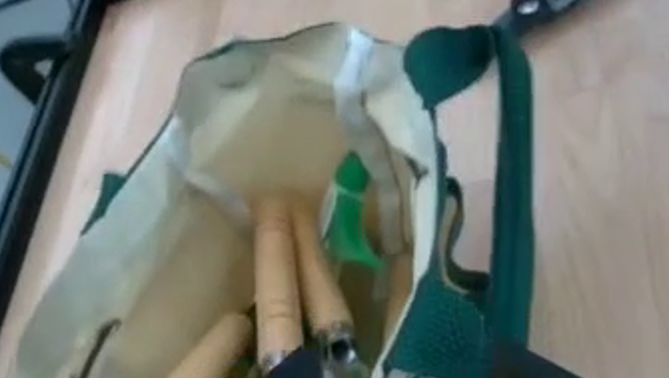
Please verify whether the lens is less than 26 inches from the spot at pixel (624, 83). yes
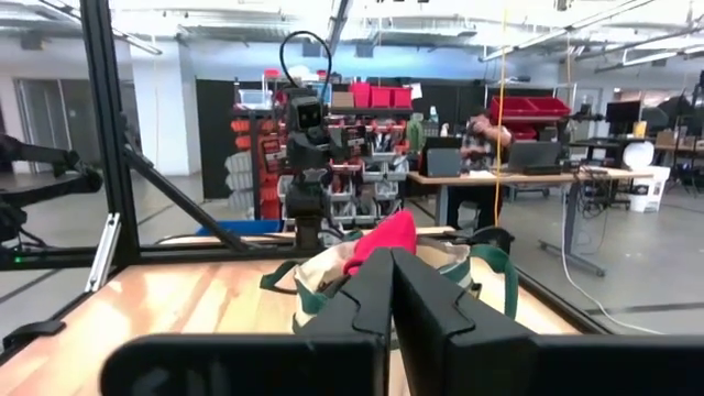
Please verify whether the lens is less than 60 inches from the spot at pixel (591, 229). no
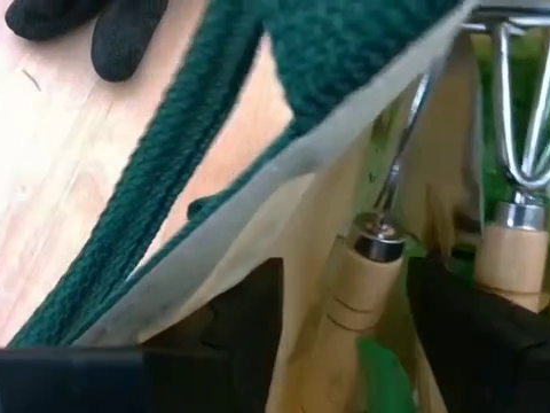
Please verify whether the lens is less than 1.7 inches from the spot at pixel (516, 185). no
